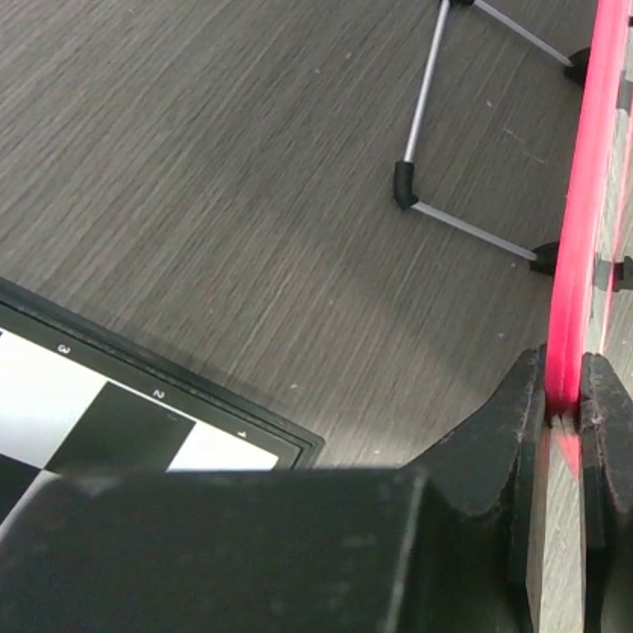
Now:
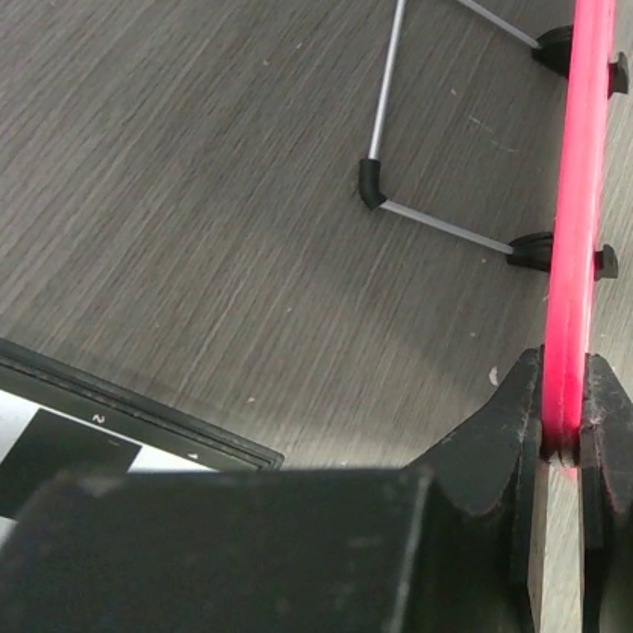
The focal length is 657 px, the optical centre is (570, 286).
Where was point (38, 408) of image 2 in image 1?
[106, 380]
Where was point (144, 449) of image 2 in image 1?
[198, 425]
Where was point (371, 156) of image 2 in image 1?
[406, 159]
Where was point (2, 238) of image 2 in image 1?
[77, 223]
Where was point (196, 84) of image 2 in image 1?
[254, 88]
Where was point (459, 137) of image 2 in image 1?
[493, 146]
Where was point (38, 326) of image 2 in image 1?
[105, 306]
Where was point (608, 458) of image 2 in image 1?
on the gripper
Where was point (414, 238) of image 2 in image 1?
[448, 240]
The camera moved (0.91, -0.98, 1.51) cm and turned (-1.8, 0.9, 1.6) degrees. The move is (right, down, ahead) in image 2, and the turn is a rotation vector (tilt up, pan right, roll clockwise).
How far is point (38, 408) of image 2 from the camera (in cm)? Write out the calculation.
Match in image 1: (106, 380)
Lens distortion: too large to triangulate
Depth: about 22.7 cm
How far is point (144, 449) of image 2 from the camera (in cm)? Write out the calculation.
Match in image 1: (198, 425)
Lens distortion: small
Without the rotation = (198, 425) rotated by (1.8, -0.9, -1.6) degrees = (190, 415)
Shift in x = 190 - 144 = 46 px
Pixels from centre = 190 - 570 = -380 px
Depth = (focal length * move right - pixels from centre * move ahead) / shift = (657 * 0.91 - (-380) * 1.51) / 46 = (597.87 - (-573.8)) / 46 = 1171.67 / 46 = 25.5 cm
